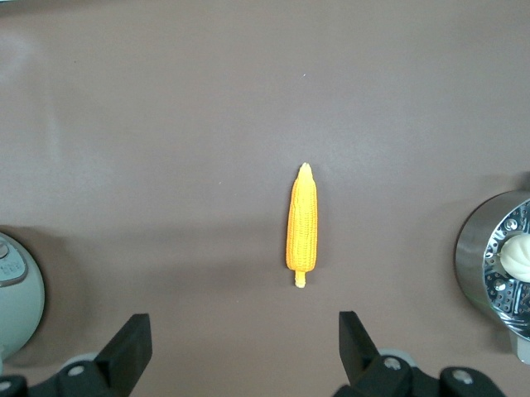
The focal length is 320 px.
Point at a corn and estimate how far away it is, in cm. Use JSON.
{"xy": [301, 252], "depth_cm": 52.3}
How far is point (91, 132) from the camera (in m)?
0.565
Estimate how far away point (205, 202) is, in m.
0.564
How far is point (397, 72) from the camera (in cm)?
53.6
